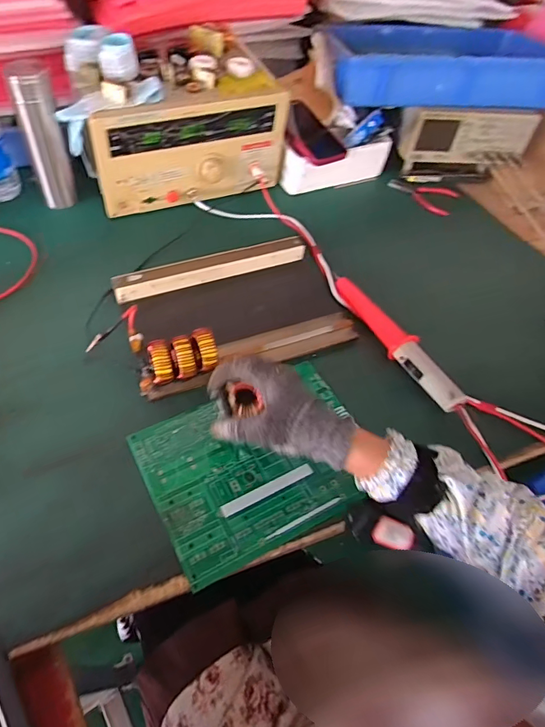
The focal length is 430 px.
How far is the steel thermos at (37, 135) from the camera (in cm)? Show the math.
Opposite edges: (21, 60), (64, 209)
Physical span across the view ≈ 24.9 cm
Span in pixels = √((64 - 21)² + (209 - 60)²) = 155 px
Depth = focal length · physical span / span in pixels = 430 · 24.9 / 155 = 69.1 cm
